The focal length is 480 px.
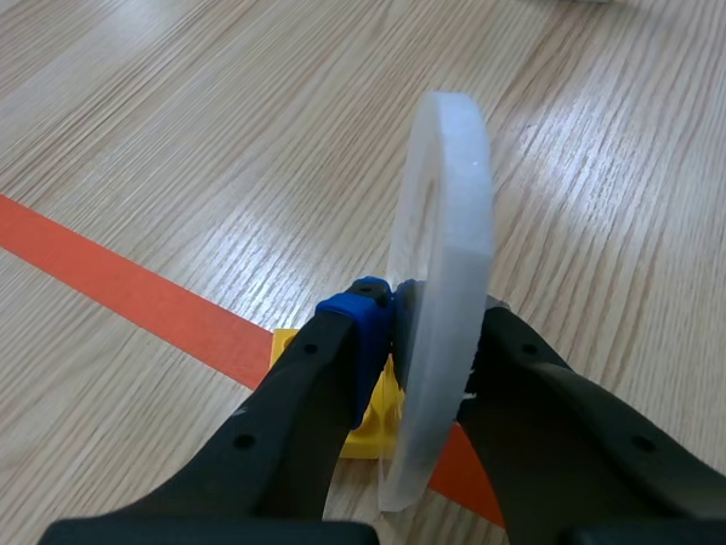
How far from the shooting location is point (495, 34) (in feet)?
0.80

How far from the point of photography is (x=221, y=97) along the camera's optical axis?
24.0 cm

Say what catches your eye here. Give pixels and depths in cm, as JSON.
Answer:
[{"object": "yellow block", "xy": [370, 421], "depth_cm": 13.0}, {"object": "white plaque", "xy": [443, 221], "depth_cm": 7.4}]

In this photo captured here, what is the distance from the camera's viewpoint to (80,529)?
47mm

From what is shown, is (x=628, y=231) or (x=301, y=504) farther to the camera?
(x=628, y=231)

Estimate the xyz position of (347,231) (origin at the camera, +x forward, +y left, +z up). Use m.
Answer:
(0.186, 0.006, 0.016)

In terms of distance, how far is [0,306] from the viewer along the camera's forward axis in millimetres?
186

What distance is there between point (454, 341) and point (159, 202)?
17.0 cm

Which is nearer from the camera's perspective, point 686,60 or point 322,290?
point 322,290

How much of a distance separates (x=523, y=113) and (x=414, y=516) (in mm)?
168

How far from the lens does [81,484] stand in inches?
5.72

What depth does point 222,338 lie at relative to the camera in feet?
0.55

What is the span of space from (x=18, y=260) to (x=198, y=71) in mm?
129

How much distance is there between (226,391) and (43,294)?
9.1 centimetres

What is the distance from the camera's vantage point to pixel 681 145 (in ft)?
0.62

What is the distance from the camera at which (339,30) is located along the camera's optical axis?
0.849ft

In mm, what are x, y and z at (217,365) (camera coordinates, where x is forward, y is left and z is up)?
(161, 49, -32)

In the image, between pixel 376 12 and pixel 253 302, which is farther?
pixel 376 12
